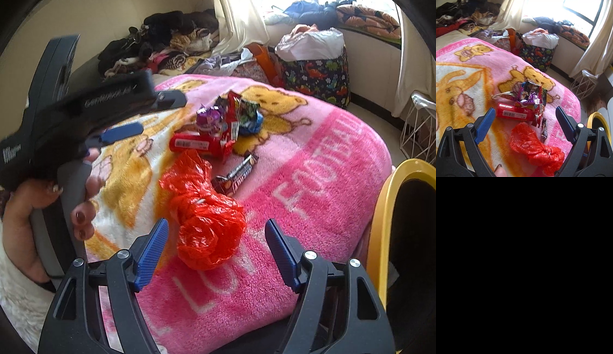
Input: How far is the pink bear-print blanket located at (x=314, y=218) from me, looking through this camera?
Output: 15.6 cm
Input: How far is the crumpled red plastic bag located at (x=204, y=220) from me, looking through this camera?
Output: 12.7 cm
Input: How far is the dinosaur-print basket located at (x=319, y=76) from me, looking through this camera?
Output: 73.2 cm
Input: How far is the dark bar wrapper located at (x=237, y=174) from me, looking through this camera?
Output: 19.5 cm
